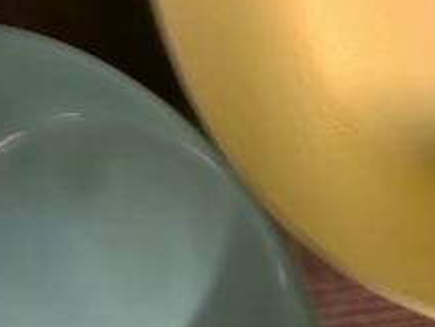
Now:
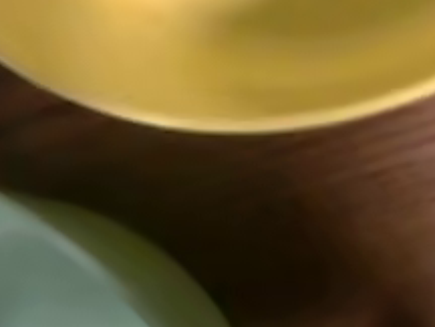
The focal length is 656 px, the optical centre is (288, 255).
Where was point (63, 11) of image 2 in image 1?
[323, 164]
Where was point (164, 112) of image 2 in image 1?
out of view
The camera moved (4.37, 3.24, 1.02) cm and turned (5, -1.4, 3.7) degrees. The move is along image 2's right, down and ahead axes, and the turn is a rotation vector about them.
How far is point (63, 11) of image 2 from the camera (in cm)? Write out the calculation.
Same point in image 1: (323, 164)
Lens distortion: small
Corrected for the turn = (323, 164) rotated by (-5, 1.4, -3.7) degrees = (335, 219)
Parallax in x = 335 - 63 = 272 px
Pixels from centre = 335 - 288 = 47 px
Depth = (focal length * move right - pixels from centre * move ahead) / parallax = (656 * 4.37 - 47 * 1.02) / 272 = (2866.72 - 47.94) / 272 = 2818.78 / 272 = 10.4 cm
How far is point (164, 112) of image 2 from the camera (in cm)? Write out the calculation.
Same point in image 1: out of view, so can't triangulate
Depth by eye: about 8.2 cm
